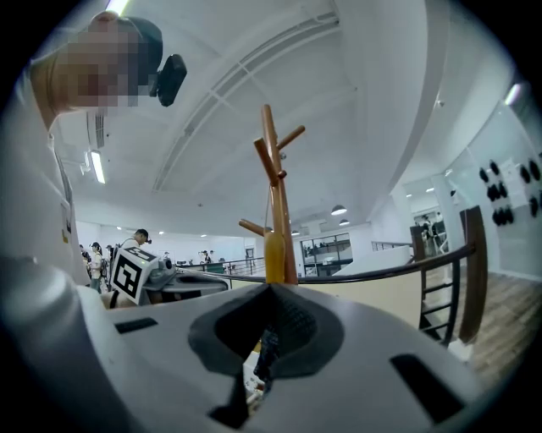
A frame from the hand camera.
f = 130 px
spatial distance the rack near (275, 186) to pixel (173, 218) ... 5.0 m
pixel (346, 138) depth estimate ... 2.6 m
more remote of pixel (318, 118) and the rack near (275, 186) ... pixel (318, 118)
depth reading for pixel (221, 121) ... 2.0 m
distance between pixel (318, 118) and pixel (244, 200) ... 3.9 m
pixel (173, 218) distance from lens ... 3.8 m
pixel (244, 200) depth ... 5.2 m
